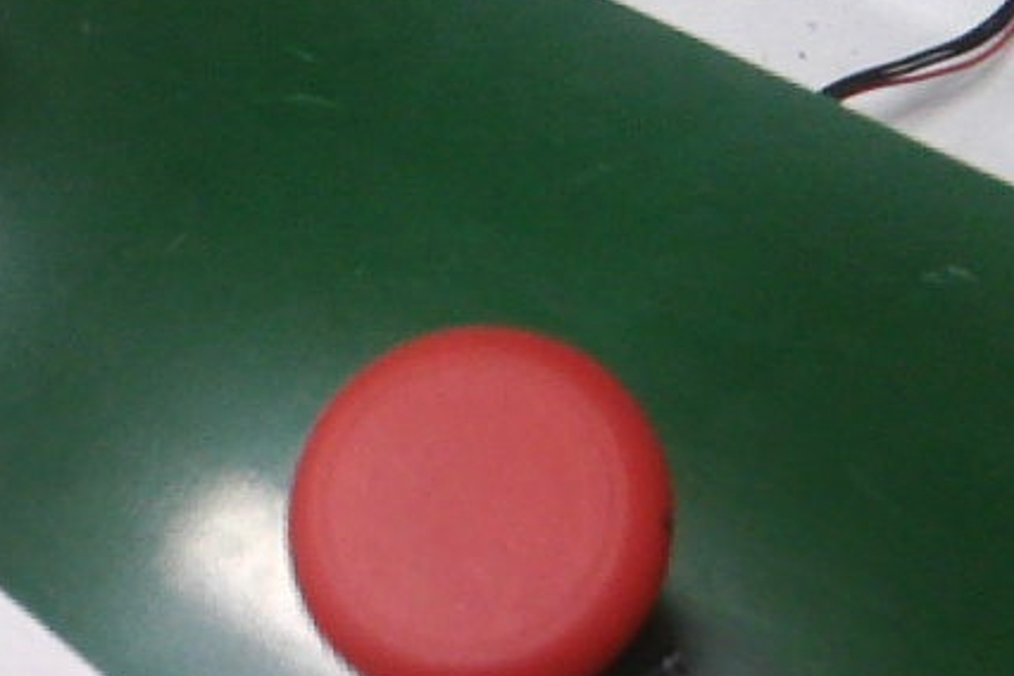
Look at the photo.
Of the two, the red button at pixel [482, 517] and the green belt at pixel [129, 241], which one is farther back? the green belt
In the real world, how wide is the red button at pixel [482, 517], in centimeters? 3.8 centimeters
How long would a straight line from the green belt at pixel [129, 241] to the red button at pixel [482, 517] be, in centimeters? 12.9 centimeters
